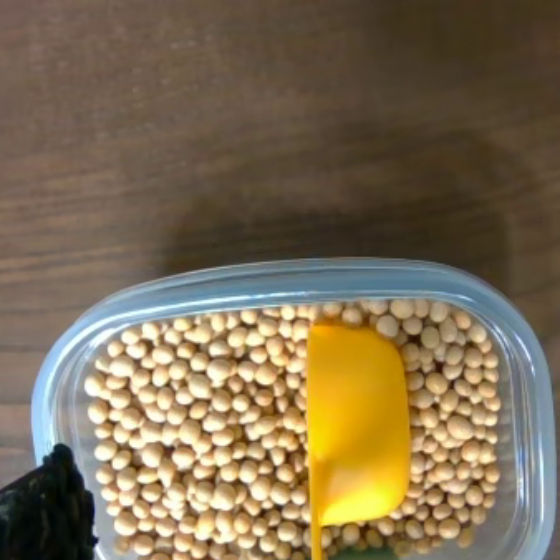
Is the pointing axis of your fingers within 2 cm of the yellow scoop? (Y/N) Answer: N
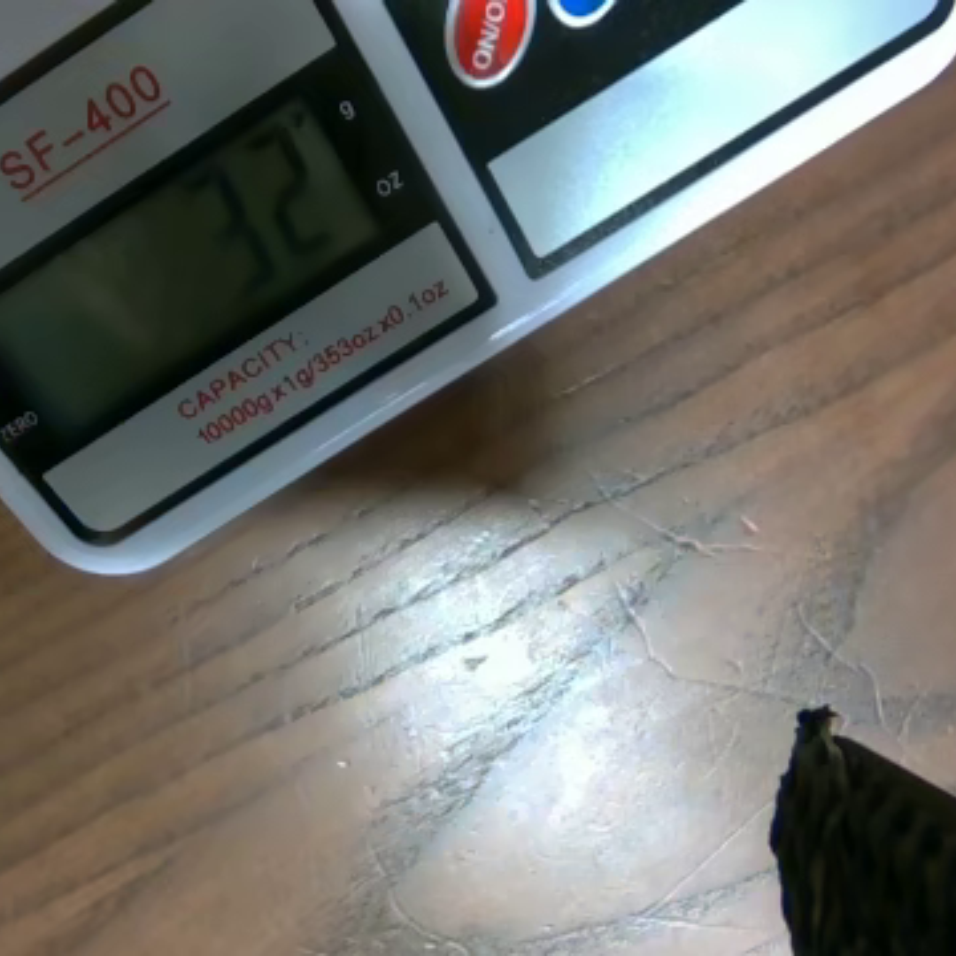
Is the pointing axis of your fingers within 2.5 cm of the scale @ column 195, row 240? (Y/N) Answer: N
